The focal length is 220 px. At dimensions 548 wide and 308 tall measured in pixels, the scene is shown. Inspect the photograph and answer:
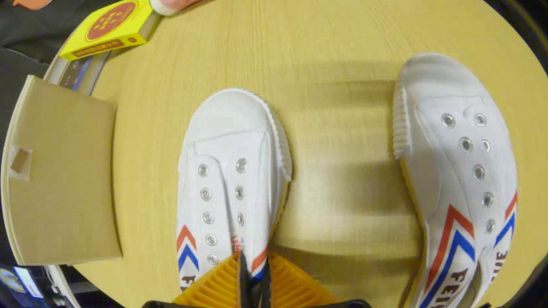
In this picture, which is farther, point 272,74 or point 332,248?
point 272,74

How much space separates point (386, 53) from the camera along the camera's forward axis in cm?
16.9

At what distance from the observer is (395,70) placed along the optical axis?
16.3cm

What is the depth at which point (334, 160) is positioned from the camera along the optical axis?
6.55 inches

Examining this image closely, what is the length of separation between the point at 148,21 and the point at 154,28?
0.021 m

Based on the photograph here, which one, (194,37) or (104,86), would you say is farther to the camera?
(104,86)

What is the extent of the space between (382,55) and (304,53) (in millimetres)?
79

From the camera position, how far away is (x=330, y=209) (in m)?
0.160

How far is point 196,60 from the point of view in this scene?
0.229m

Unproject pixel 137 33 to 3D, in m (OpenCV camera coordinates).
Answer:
(-0.217, -0.229, 0.241)

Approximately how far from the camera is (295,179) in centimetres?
17.3

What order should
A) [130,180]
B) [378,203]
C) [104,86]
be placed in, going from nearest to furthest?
[378,203], [130,180], [104,86]

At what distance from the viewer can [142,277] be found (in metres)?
0.201

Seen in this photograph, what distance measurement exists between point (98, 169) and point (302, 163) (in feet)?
0.856

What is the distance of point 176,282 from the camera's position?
186 millimetres

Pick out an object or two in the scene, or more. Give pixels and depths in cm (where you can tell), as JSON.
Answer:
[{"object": "white canvas shoe", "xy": [228, 181]}, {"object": "storage box", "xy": [61, 181]}, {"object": "wooden table", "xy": [335, 34], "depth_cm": 18.7}, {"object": "yellow carton", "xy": [111, 28]}]

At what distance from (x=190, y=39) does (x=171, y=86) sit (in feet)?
0.299

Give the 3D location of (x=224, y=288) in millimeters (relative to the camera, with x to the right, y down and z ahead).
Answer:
(-25, 80, 88)
